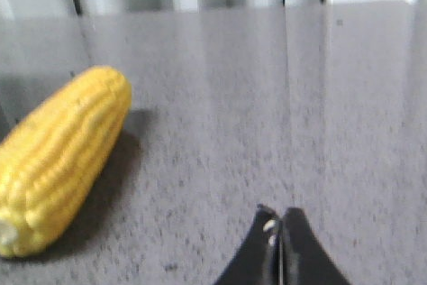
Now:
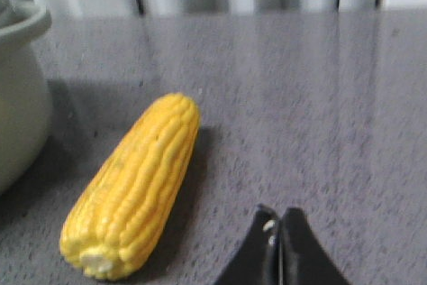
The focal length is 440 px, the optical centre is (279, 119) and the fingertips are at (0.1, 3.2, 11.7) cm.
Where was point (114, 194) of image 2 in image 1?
[22, 152]
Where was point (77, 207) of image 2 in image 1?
out of view
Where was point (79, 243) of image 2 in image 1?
out of view
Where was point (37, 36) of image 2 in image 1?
out of view
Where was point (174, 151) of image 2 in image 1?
[98, 116]
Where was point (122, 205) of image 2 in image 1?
[30, 163]
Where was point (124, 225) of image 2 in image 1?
[32, 184]
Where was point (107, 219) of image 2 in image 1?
[11, 177]
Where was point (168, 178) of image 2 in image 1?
[89, 142]
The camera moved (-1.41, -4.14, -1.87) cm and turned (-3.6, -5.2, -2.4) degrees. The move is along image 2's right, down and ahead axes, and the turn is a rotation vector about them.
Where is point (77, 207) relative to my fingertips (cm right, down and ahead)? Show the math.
In image 1: out of view, so can't triangulate
Depth: about 23.8 cm
Right of the camera = (x - centre x) * depth / focal length = (77 - 279) * 23.8 / 440 = -10.9 cm
Down from the camera = (y - centre y) * depth / focal length = (207 - 119) * 23.8 / 440 = 4.8 cm
From the fingertips = (right, down, depth) - fingertips = (-10.9, 4.8, 23.8) - (0.1, 3.2, 11.7) = (-11.0, 1.6, 12.1) cm
If I closed now, would that point be between the fingertips? no
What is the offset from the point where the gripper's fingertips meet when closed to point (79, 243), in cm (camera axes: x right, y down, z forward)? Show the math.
In image 1: out of view, so can't triangulate
Depth: about 22.6 cm
Right of the camera: about -10.1 cm
Down from the camera: about 6.3 cm
From the fingertips = (right, down, depth) - fingertips = (-10.1, 6.3, 22.6) - (0.1, 3.2, 11.7) = (-10.2, 3.1, 10.9) cm
If I closed now, would that point be between the fingertips? no
